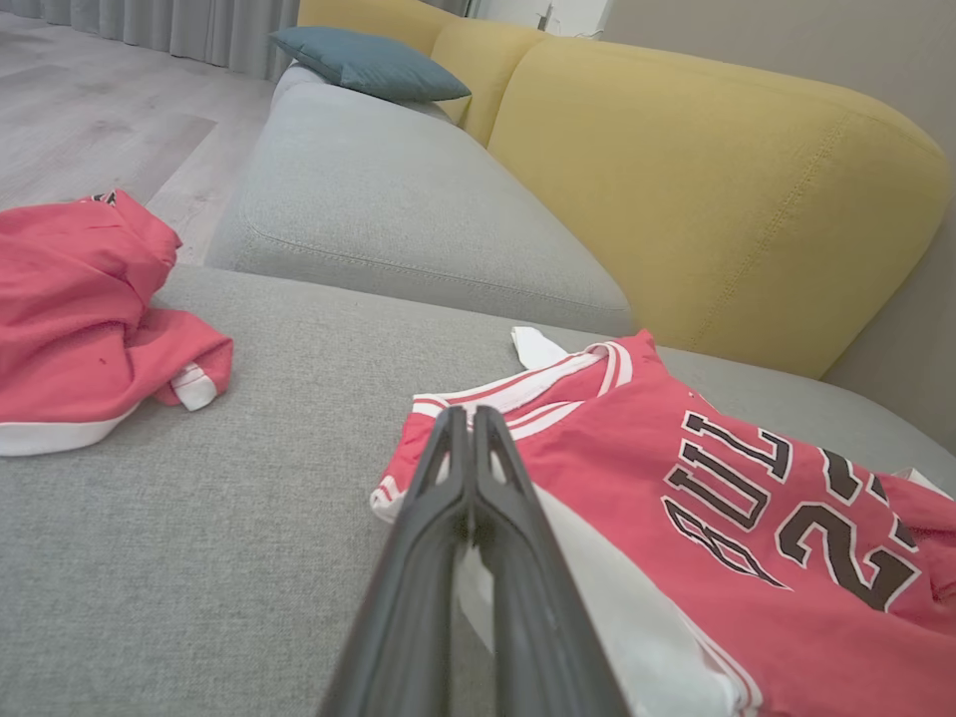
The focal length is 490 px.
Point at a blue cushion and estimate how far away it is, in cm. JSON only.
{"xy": [369, 65], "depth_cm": 137.8}
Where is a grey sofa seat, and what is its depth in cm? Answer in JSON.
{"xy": [79, 557], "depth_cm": 15.9}
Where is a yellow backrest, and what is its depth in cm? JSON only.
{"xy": [727, 197], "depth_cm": 62.7}
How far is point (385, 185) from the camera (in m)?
0.665
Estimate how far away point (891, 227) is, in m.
0.600
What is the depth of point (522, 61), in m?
1.337
